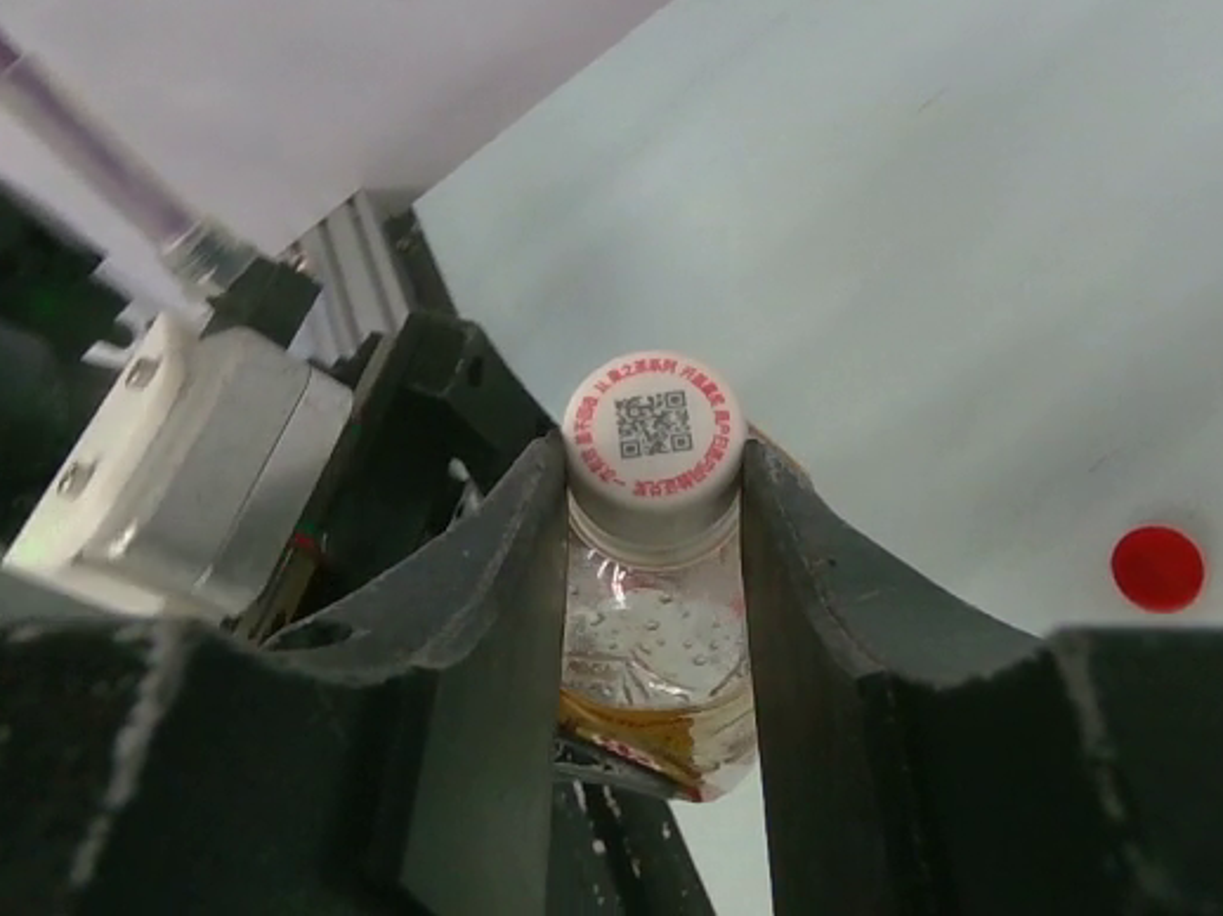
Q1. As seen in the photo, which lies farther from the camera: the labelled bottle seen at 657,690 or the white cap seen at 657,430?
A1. The labelled bottle

